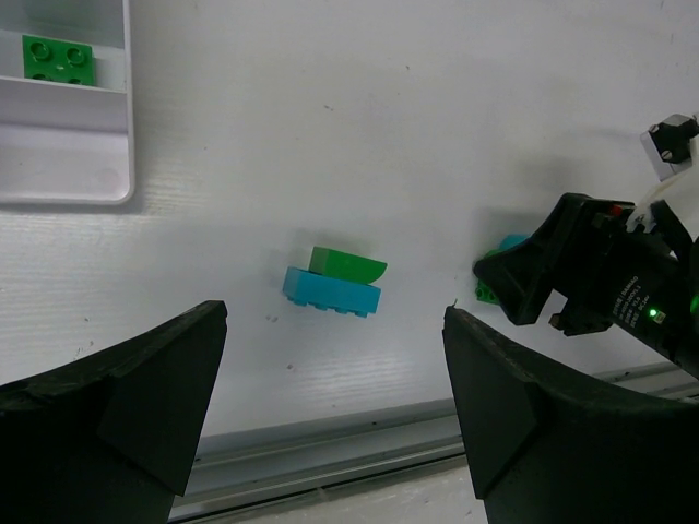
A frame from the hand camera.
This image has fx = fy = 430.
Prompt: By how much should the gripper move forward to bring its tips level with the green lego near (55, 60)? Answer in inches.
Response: 5.8

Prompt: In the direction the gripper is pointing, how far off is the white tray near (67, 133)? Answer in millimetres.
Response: 136

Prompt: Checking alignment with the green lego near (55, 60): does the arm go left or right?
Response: left

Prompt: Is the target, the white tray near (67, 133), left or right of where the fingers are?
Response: left

